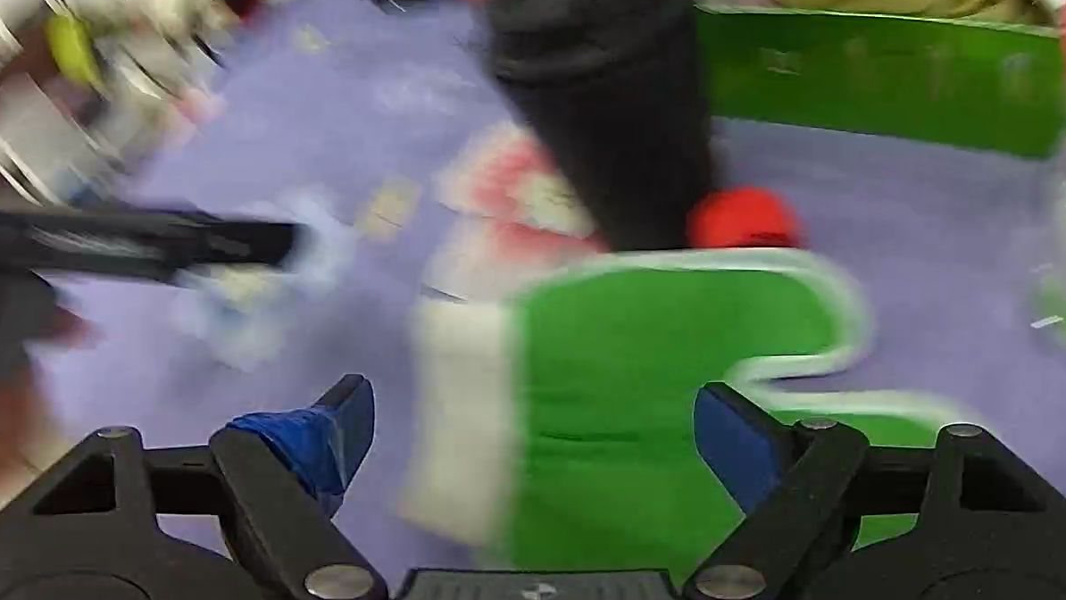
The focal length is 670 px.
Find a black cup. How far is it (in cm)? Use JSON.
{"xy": [595, 56], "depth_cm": 20.6}
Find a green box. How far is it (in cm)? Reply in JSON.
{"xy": [943, 80], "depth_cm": 24.0}
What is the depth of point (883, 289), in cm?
22.7
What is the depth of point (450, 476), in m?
0.238
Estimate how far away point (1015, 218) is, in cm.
22.1
